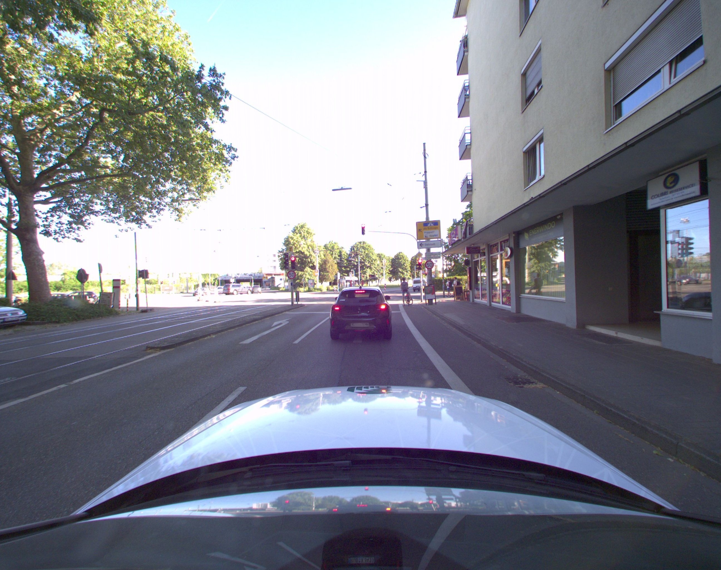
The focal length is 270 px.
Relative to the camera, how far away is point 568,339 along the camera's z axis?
5914 millimetres

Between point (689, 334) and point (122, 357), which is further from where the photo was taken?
point (122, 357)

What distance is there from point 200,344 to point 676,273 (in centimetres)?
1010

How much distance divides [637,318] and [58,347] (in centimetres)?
1514

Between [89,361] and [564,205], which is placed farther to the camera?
[564,205]

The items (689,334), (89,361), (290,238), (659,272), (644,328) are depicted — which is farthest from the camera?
(290,238)

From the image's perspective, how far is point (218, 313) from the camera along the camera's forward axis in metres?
14.9

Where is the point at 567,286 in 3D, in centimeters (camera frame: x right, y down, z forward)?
(550, 8, 736)

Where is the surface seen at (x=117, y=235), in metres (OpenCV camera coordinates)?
(-18.62, -3.56, 20.24)

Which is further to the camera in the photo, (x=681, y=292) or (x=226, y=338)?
(x=226, y=338)

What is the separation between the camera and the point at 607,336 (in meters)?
5.98

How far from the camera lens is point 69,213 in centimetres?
1779

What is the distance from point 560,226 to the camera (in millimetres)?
7779

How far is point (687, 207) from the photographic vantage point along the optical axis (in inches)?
192

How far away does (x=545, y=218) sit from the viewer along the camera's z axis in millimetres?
8475

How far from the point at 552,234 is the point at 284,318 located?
1070 centimetres

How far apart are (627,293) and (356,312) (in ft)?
23.6

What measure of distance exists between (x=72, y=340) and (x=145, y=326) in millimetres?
2518

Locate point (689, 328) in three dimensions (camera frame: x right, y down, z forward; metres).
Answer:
(5.38, 0.74, 4.48)

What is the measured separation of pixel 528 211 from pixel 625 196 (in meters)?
2.41

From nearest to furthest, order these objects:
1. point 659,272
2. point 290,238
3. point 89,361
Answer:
point 659,272 → point 89,361 → point 290,238

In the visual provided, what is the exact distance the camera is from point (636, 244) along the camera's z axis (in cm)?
707

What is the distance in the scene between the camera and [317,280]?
184ft
